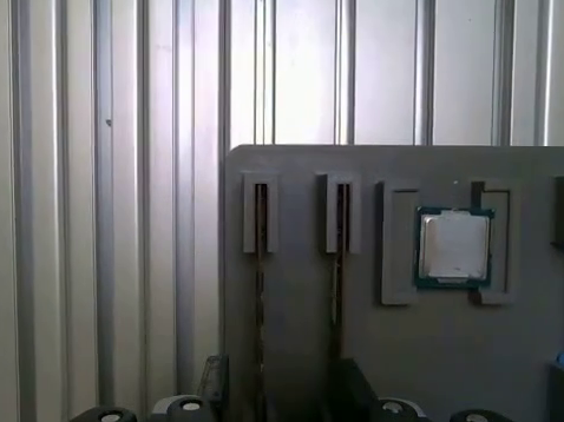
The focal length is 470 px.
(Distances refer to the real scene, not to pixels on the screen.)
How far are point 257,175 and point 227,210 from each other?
0.03 m

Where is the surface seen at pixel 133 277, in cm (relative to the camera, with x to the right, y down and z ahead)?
(-7.3, 3.3, 22.5)

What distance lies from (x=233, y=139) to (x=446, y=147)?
0.10 m

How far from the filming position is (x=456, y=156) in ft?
0.75

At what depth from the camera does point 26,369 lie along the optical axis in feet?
0.73

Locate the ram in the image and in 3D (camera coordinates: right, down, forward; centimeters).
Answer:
(261,328), at (-1.0, 5.6, 22.1)

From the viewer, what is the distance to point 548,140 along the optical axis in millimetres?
241

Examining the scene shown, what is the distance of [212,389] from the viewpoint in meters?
0.12

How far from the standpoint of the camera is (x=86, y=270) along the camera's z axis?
22.3 centimetres

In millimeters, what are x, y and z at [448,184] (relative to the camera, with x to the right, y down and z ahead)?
(78, -12, 226)

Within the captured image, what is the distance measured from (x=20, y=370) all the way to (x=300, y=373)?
140 millimetres

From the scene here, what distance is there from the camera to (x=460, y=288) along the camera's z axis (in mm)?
230

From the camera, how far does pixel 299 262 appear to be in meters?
0.22

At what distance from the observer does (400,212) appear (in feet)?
0.72

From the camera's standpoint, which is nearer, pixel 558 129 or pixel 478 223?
pixel 478 223

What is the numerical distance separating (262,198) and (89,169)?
8.9 centimetres
